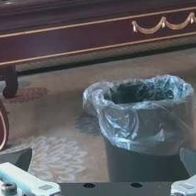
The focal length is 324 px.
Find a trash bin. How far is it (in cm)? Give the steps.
Position in the image: (141, 118)
Opposite edges: (99, 127), (193, 127)
Apparent size = 193 - 99 = 94 px
Physical size ≈ 20.6 cm
Distance from the camera = focal length × physical size / apparent size = 324 × 20.6 / 94 = 71.0 cm
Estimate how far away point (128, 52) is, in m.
2.42
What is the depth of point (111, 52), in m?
2.39
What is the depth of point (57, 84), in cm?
200.4
